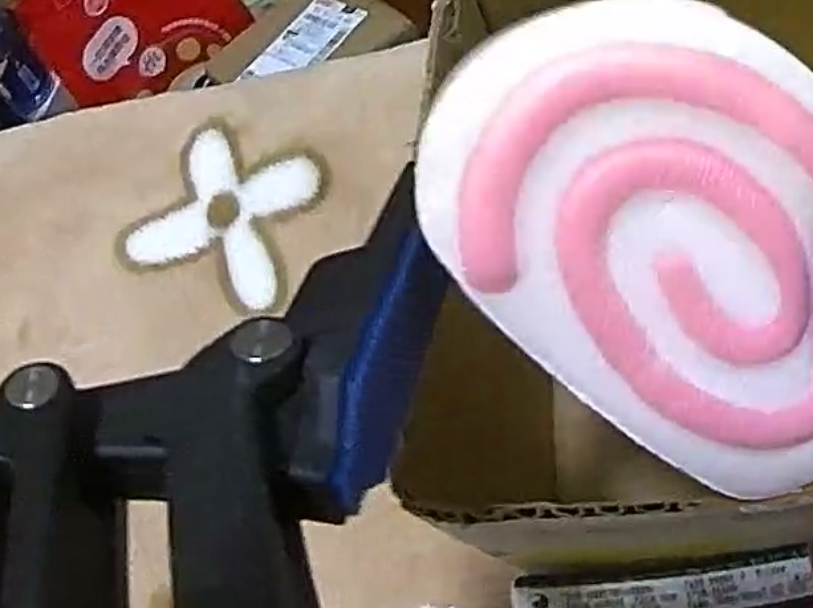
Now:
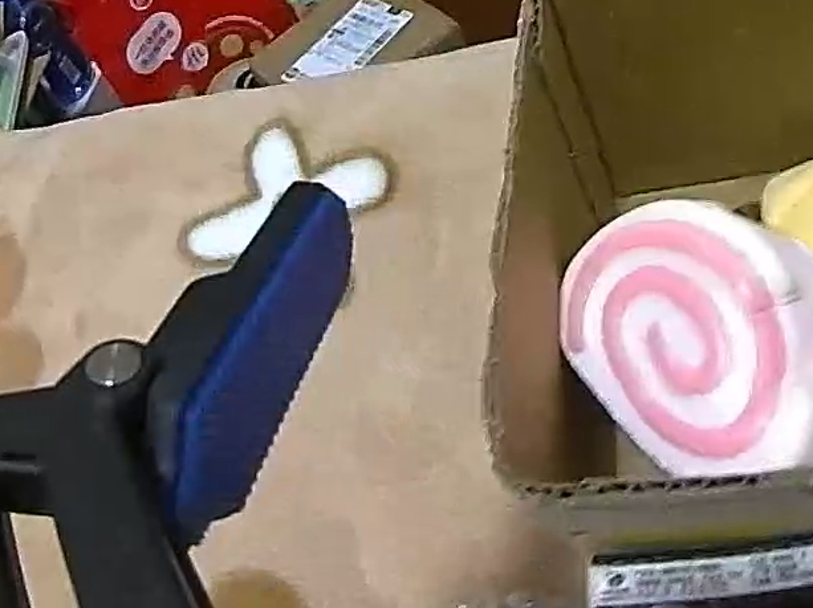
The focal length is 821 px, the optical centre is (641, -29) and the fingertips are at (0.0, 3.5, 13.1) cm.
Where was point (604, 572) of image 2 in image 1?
[527, 596]
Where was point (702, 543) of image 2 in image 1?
[631, 564]
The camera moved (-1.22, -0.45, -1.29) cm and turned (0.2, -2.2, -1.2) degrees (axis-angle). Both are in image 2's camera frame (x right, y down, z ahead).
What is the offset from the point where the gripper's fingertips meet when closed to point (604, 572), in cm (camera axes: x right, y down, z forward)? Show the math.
In image 1: (527, 596)
Lens distortion: too large to triangulate
Depth ≈ 14.5 cm
Right of the camera ≈ -0.8 cm
Down from the camera ≈ 13.3 cm
From the fingertips = (right, down, depth) - fingertips = (-0.8, 13.3, 14.5) - (0.0, 3.5, 13.1) = (-0.8, 9.8, 1.4) cm
Would closing now pinch that exact spot? no
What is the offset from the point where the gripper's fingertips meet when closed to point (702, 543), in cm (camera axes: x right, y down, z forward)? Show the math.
In image 1: (631, 564)
Lens distortion: too large to triangulate
Depth ≈ 15.1 cm
Right of the camera ≈ 1.4 cm
Down from the camera ≈ 12.9 cm
From the fingertips = (right, down, depth) - fingertips = (1.4, 12.9, 15.1) - (0.0, 3.5, 13.1) = (1.4, 9.4, 2.0) cm
Would closing now pinch that exact spot? no
